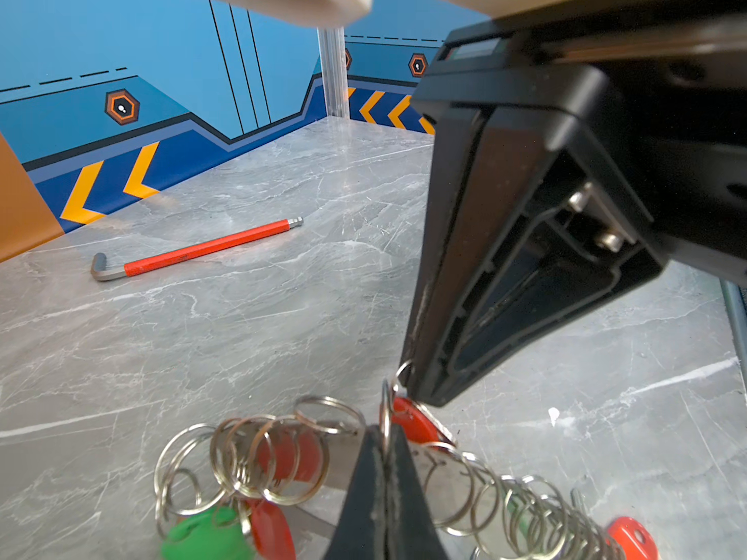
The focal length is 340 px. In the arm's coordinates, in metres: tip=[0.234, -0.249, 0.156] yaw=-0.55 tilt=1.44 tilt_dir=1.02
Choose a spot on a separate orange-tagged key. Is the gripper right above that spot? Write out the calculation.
Separate orange-tagged key: at (627, 531)
Going straight down, the gripper lands: below the picture
Gap right in the picture ≈ 0.130 m
Gap up in the picture ≈ 0.021 m
Picture right, in the arm's axes = (cos(yaw), sin(yaw)) = (cos(-0.55), sin(-0.55)) = (0.853, -0.523)
Picture up, in the arm's axes = (-sin(yaw), cos(yaw)) = (0.523, 0.853)
Move = gap right · picture right + gap up · picture up = 0.130 · (0.853, -0.523) + 0.021 · (0.523, 0.853) = (0.122, -0.050) m
Goal = tip + move = (0.234, -0.249) + (0.122, -0.050) = (0.356, -0.299) m
Length of the move = √(0.122² + (-0.050)²) = 0.132 m
Lined up (within 0.02 m)? 0.132 ≥ 0.02, so no
